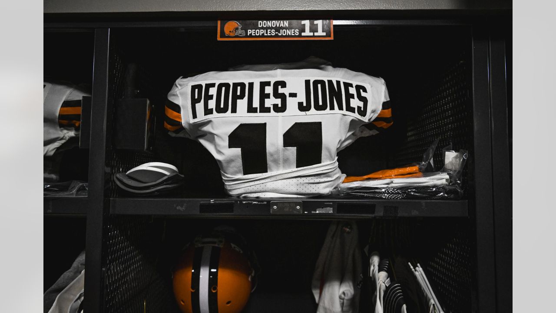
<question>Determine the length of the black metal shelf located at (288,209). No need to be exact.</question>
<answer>816 millimeters.</answer>
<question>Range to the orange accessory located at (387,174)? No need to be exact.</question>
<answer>945 millimeters.</answer>
